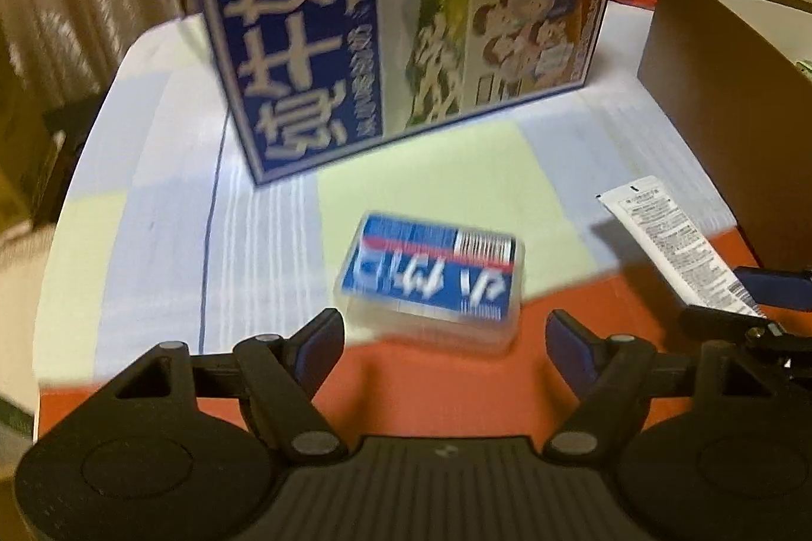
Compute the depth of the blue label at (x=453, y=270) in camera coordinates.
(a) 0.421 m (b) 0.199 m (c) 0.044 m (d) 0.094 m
b
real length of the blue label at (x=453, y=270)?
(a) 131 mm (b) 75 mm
b
